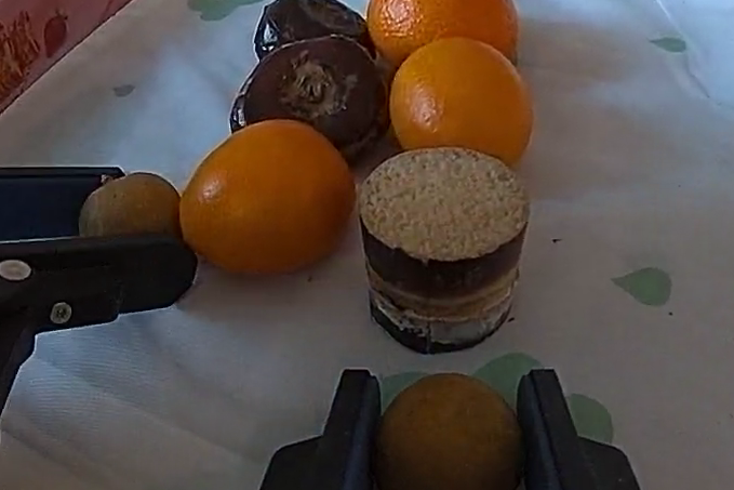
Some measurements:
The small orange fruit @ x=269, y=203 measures 4 centimetres across.
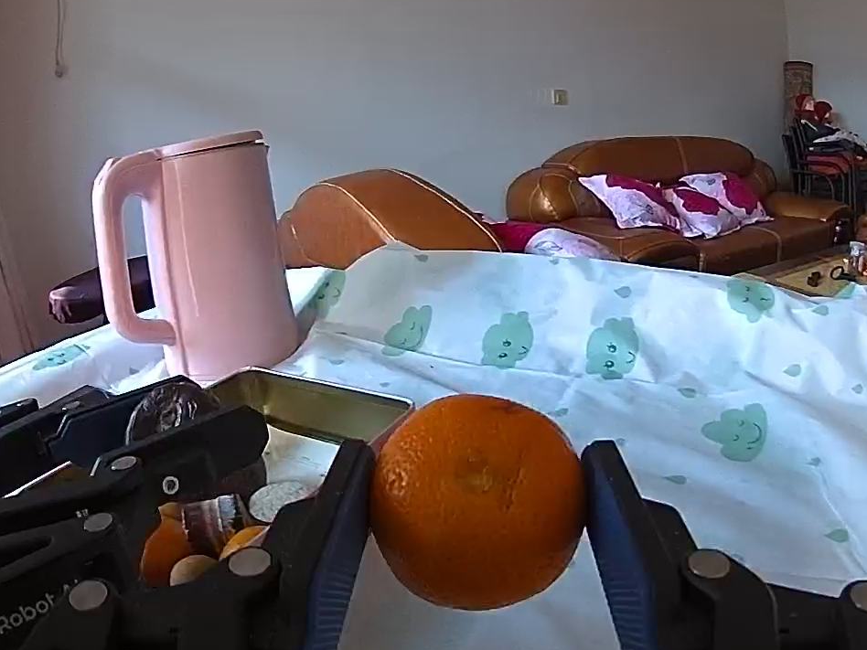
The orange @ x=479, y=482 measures 4 centimetres across.
